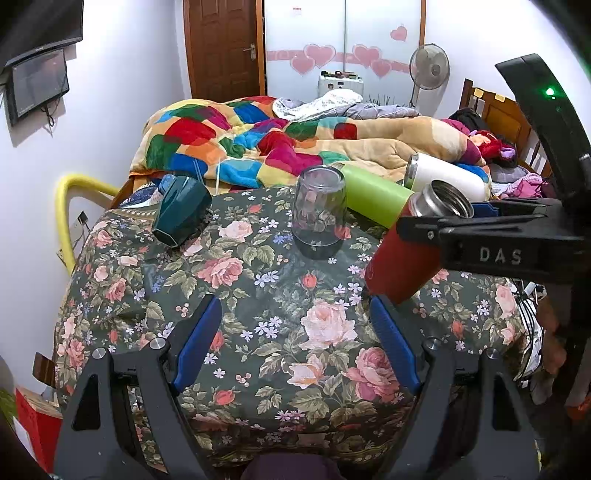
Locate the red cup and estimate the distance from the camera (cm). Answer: 409,247, 15.2 centimeters
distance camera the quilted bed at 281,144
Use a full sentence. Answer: In camera coordinates, the quilted bed at 281,144 has a depth of 61.0 centimeters.
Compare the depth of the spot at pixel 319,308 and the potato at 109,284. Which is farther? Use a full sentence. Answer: I can't answer that: there isn't a potato in the photo.
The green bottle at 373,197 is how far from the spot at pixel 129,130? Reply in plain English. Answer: Straight-line distance, the spot at pixel 129,130 to the green bottle at 373,197: 187.7 centimeters.
